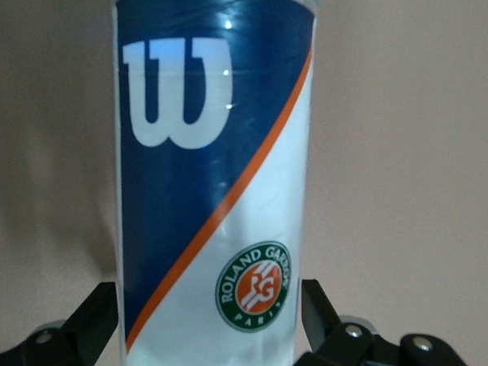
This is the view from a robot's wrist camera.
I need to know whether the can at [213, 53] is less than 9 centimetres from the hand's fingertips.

No

